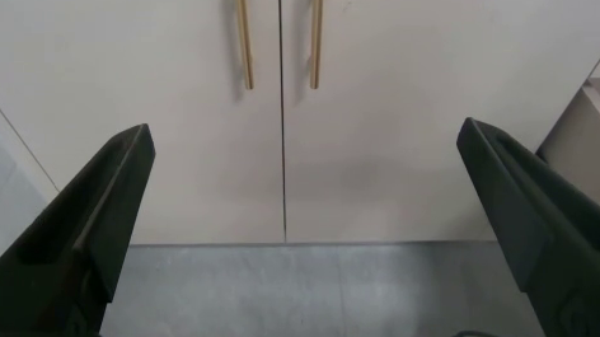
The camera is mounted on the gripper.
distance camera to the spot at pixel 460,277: 0.936 m
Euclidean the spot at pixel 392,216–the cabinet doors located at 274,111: 0.354 m
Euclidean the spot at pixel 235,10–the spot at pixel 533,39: 0.342 m
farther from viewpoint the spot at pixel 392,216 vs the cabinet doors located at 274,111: the spot at pixel 392,216
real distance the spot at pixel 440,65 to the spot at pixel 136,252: 0.722 m
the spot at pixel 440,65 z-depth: 0.512 m
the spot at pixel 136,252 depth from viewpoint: 0.900 m
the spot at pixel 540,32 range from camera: 0.486 m
